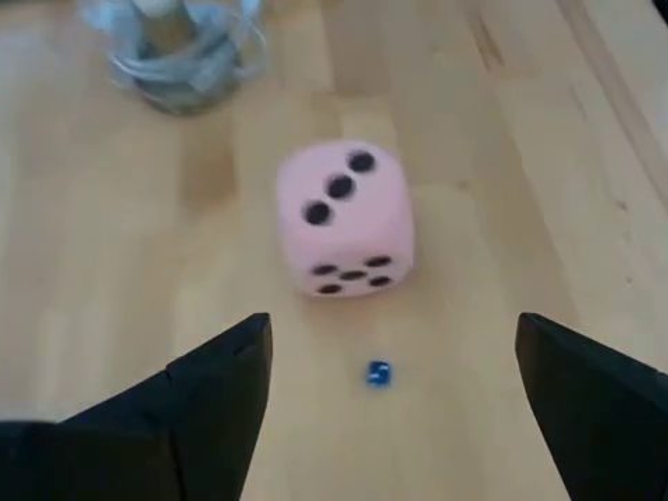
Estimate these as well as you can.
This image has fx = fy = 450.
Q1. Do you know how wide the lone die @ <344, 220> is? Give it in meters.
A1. 0.081

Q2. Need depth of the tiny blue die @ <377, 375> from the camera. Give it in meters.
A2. 0.301

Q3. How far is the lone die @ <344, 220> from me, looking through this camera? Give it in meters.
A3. 0.268

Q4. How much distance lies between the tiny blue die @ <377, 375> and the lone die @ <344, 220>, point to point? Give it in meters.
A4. 0.108

